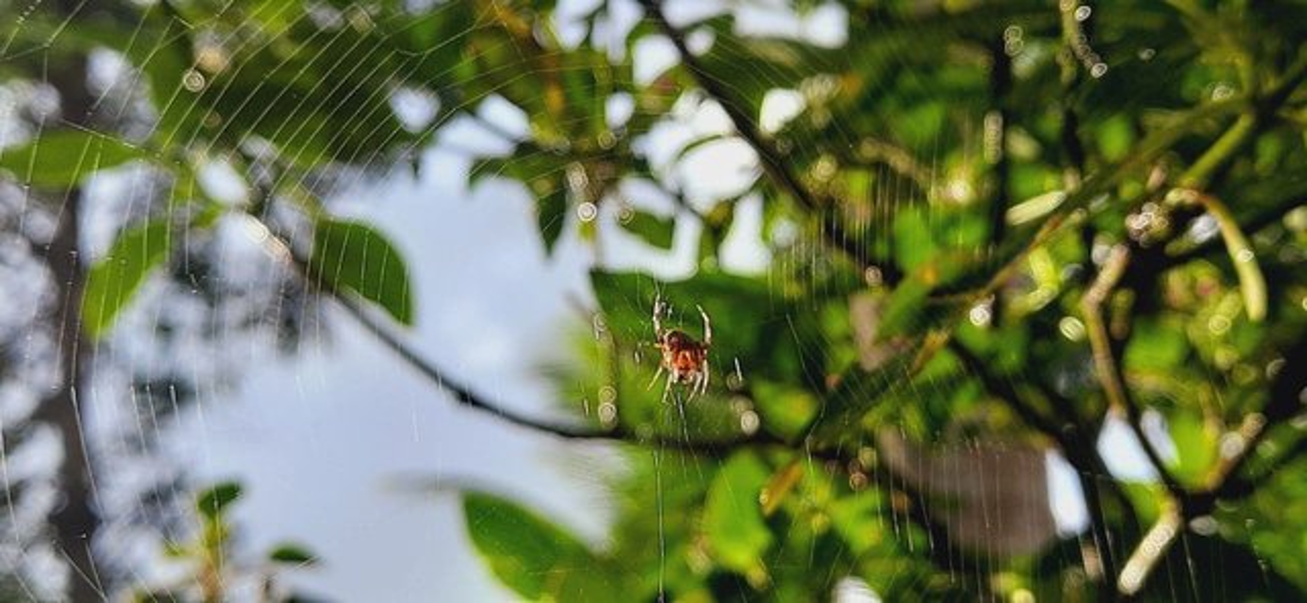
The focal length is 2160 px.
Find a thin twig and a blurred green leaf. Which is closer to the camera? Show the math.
Thin twig: pixel (1111, 362), depth ≈ 73.4 cm
Blurred green leaf: pixel (121, 274), depth ≈ 62.0 cm
Comparison: 62.0 < 73.4
Closer: blurred green leaf
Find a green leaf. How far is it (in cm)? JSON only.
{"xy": [738, 514], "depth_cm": 69.5}
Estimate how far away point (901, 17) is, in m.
0.756
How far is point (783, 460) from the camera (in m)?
0.704
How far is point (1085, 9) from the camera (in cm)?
71.6
